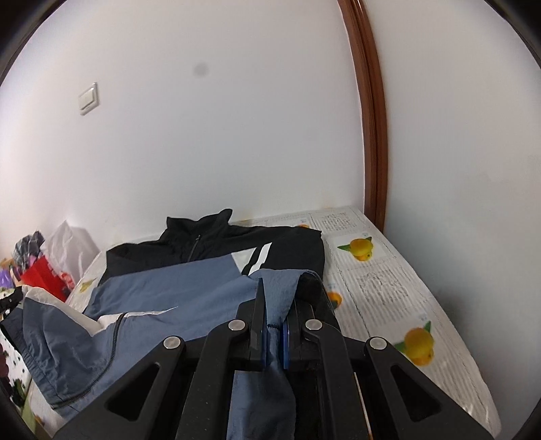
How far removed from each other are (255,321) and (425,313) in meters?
0.320

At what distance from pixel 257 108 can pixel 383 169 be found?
1.246 feet

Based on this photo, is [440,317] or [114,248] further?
[114,248]

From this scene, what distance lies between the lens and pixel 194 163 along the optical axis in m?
0.524

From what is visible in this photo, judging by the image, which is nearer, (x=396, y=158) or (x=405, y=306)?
(x=405, y=306)

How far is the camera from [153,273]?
0.409 metres

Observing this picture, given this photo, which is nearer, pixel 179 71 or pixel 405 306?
pixel 405 306

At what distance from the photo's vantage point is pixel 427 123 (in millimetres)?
329

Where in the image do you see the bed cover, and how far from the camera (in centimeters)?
(382, 288), 32.7 centimeters

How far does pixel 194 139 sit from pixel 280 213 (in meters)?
0.322

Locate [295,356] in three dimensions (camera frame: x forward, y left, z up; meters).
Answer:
(0.067, -0.007, -0.046)

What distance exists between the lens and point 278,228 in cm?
51.3

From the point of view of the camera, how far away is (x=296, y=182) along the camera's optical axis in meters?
0.574

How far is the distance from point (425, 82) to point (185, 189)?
67.4 centimetres

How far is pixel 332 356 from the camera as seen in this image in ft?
0.198

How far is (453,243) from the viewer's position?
0.323 m

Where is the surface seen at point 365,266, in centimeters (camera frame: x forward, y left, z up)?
(38.4, -17.5, -7.1)

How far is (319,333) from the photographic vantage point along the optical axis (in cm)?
7.4
